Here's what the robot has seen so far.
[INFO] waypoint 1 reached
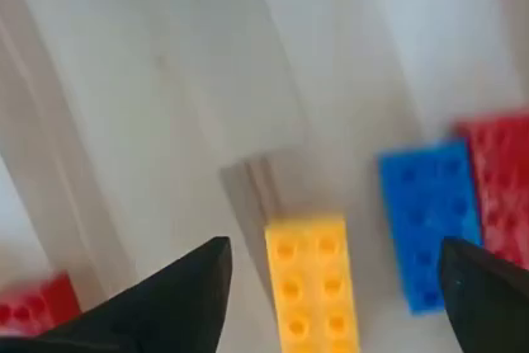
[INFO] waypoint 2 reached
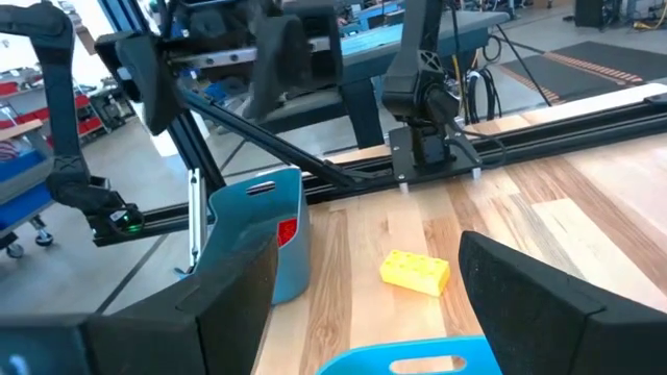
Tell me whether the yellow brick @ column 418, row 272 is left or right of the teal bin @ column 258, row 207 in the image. right
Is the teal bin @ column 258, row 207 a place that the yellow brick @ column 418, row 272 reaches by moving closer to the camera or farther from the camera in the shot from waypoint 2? farther
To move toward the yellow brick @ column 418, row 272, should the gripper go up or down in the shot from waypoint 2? down
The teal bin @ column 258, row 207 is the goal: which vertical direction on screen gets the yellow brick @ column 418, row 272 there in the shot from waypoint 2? up
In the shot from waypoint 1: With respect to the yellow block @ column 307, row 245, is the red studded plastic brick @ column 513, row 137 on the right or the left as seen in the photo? right
